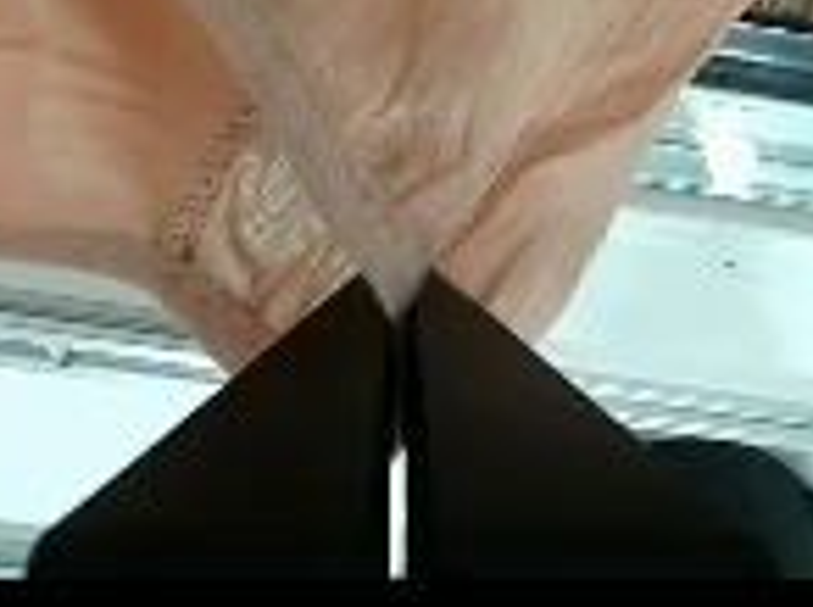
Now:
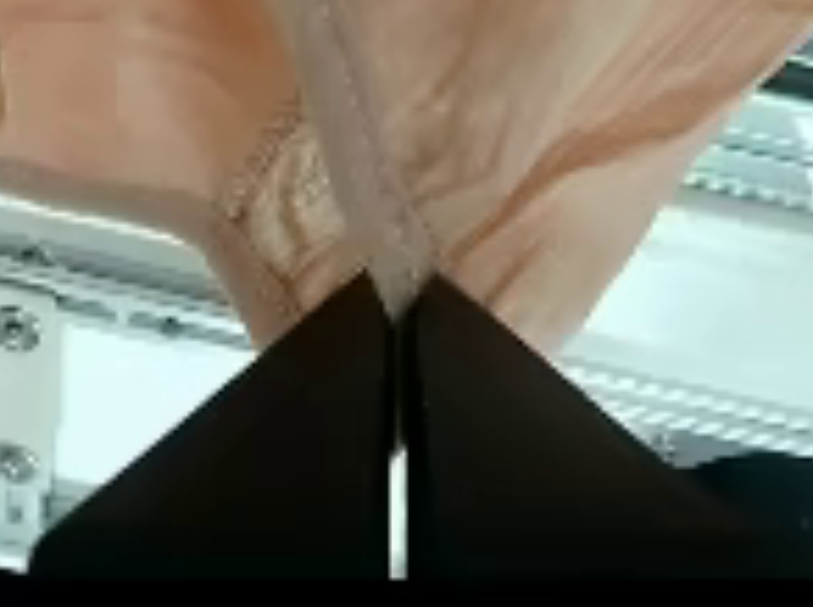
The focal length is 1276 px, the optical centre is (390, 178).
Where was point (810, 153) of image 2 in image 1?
[705, 137]
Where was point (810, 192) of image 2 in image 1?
[710, 177]
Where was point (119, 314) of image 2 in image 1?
[10, 346]
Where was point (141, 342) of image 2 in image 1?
[36, 373]
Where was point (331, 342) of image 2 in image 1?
on the gripper
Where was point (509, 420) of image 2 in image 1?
on the gripper
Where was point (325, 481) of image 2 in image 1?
on the gripper
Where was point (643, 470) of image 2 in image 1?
on the gripper
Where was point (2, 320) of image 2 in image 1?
out of view
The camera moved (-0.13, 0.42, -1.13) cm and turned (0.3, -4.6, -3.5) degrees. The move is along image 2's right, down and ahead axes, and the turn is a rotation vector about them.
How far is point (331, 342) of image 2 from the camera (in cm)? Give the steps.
Same point in image 1: it moves with the camera, so can't triangulate
Estimated depth ≈ 13.5 cm
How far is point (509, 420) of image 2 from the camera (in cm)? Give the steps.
Same point in image 1: it moves with the camera, so can't triangulate
Estimated depth ≈ 12.0 cm
